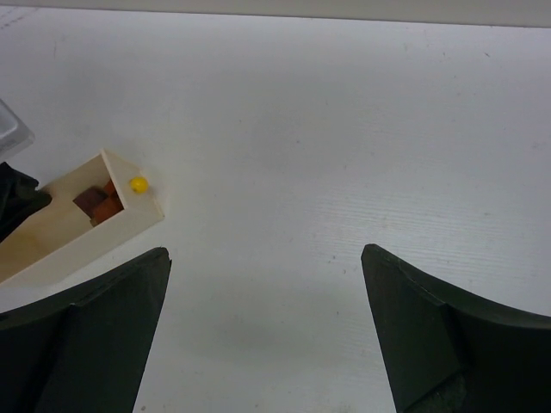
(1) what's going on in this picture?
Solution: a view from a robot or hand-held gripper looks down at a mostly empty white surface, with dark gripper fingers at the bottom and a cream box holding some brownish blocks on the left, plus a small yellow round thing at the box's end.
(2) How far off is the point at 430,308 from whoever took this picture? Report lengths in millimeters.
Solution: 83
(3) Give the depth of the point at pixel 344,129 relative to the camera. Report lengths in millimeters.
Solution: 389
(4) How far into the scene is the point at 426,206, counting from the camera? Report lengths in millimeters.
Solution: 363
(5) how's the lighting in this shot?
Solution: it's pretty dim and greyish, with soft shadows on the white surface.
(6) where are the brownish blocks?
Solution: they're inside the cream-colored open box on the left.
